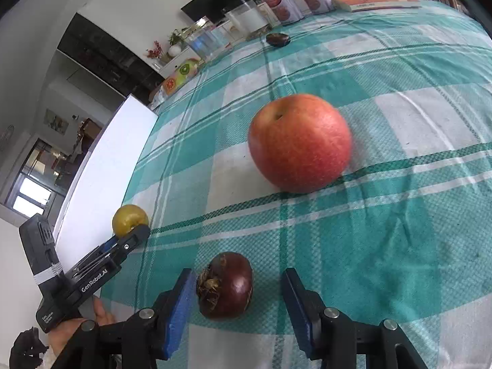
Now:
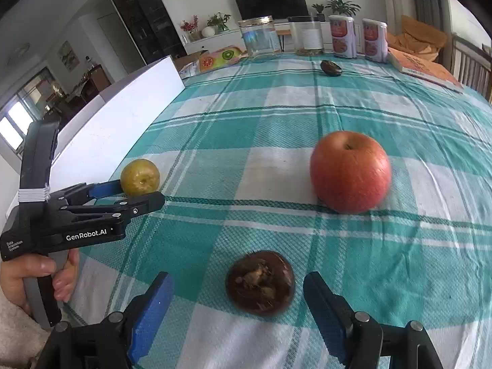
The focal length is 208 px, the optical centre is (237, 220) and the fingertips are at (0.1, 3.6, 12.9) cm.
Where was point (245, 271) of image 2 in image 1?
[202, 285]
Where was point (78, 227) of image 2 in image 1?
[86, 278]
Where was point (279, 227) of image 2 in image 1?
[246, 230]
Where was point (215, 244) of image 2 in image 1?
[195, 264]
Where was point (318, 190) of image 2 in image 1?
[268, 177]
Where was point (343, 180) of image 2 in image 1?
[277, 159]
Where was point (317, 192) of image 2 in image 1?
[269, 179]
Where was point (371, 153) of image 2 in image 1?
[299, 113]
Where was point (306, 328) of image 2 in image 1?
[288, 335]
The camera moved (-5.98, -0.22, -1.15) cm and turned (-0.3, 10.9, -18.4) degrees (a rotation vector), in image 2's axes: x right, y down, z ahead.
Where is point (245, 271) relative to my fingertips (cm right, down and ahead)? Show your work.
Match in image 1: (202, 285)
Lens distortion: small
Without the rotation = (202, 285) rotated by (0.3, -10.9, 18.4) degrees = (140, 266)
Parallax in x = 140 - 245 = -105 px
Pixels from centre = 140 - 237 = -97 px
Depth = (focal length * move right - pixels from centre * move ahead) / parallax = (208 * (-5.98) - (-97) * (-1.15)) / (-105) = (-1243.84 - 111.55) / (-105) = -1355.39 / (-105) = 12.9 cm
Right of the camera = (x - centre x) * depth / focal length = (245 - 237) * 12.9 / 208 = 0.5 cm
Down from the camera = (y - centre y) * depth / focal length = (271 - 220) * 12.9 / 208 = 3.2 cm
From the fingertips = (right, down, depth) - fingertips = (0.5, 3.2, 12.9) - (0.1, 3.6, 12.9) = (0.4, -0.4, 0.0) cm
Between the fingers? yes
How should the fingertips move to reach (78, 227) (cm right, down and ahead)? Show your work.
Match in image 1: (86, 278)
Lens distortion: too large to triangulate
Depth by eye: about 11.9 cm
Right of the camera: about -11.7 cm
Down from the camera: about 0.5 cm
From the fingertips = (right, down, depth) - fingertips = (-11.7, 0.5, 11.9) - (0.1, 3.6, 12.9) = (-11.8, -3.1, -1.0) cm
Between the fingers? no
